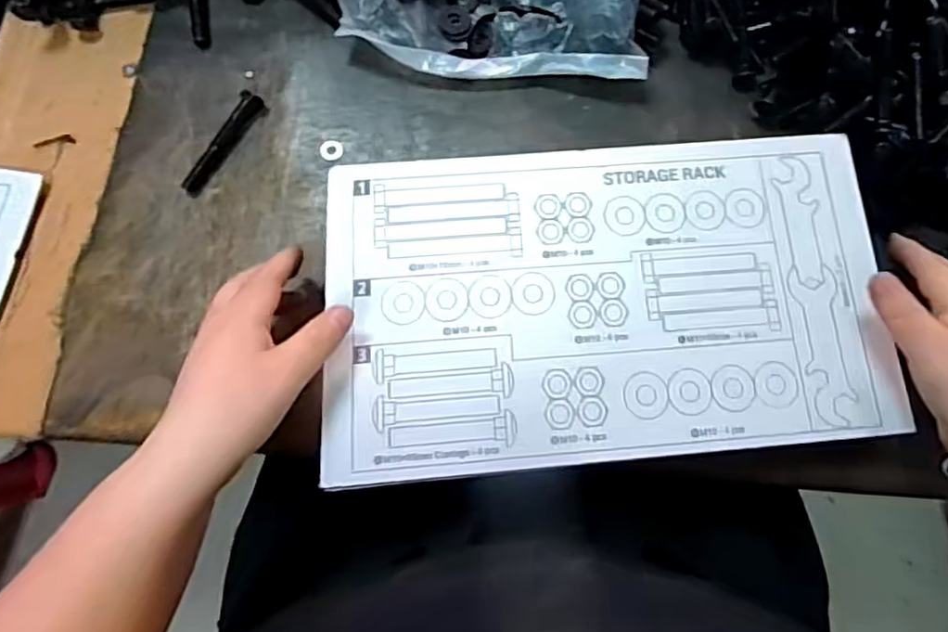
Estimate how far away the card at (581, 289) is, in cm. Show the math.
Opposite edges: (321, 408), (898, 354)
Physical size ≈ 34.7 cm
Apparent size = √((898 − 321)² + (408 − 354)²) = 580 px
Focal length ≈ 640 px
Distance = focal length × physical size / apparent size = 640 × 34.7 / 580 = 38.3 cm
